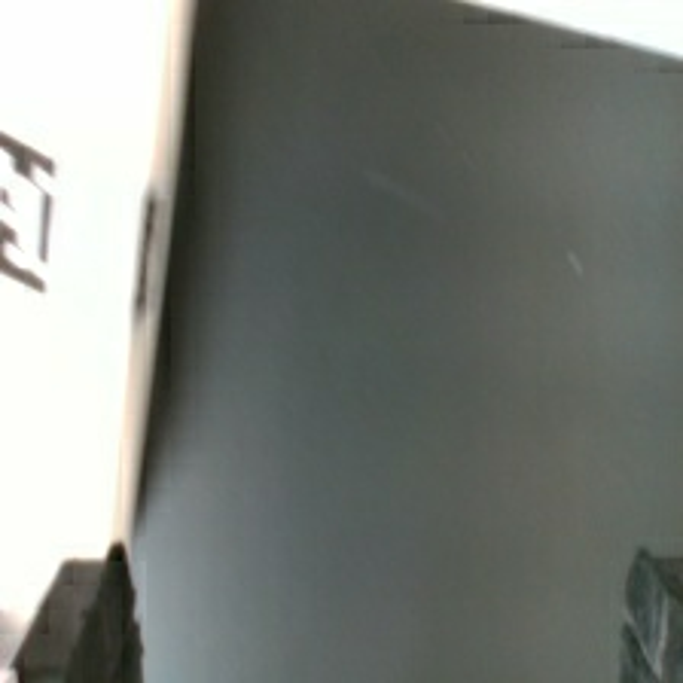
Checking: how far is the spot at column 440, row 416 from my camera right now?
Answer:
15.4 cm
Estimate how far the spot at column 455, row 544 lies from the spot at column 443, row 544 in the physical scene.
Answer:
0.4 cm
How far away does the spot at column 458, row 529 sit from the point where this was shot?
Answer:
15.9 cm
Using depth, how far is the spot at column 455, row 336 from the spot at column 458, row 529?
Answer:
3.6 cm
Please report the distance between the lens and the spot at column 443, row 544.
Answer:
15.9 cm
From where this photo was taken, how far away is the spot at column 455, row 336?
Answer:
15.1 cm
